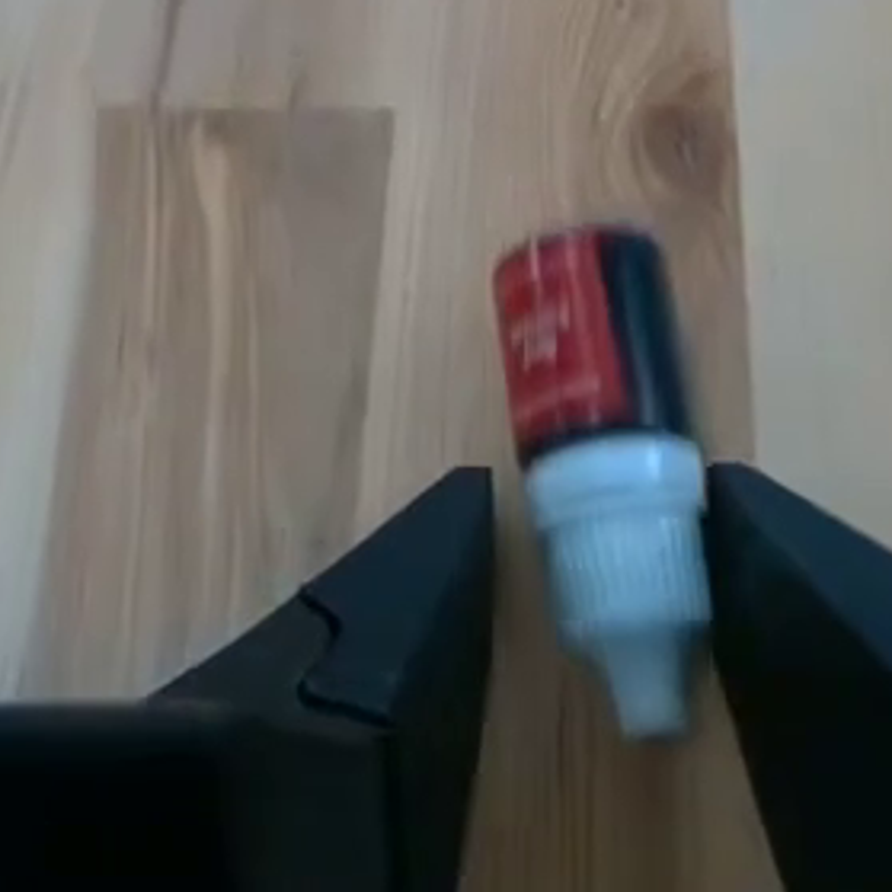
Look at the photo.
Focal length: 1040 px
Width across the small vial seen at (580, 289), please. Give it in centimetres. Format: JSON
Answer: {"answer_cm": 1.7}
how long the small vial seen at (580, 289) is, in centimetres? Format: JSON
Answer: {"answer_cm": 4.9}
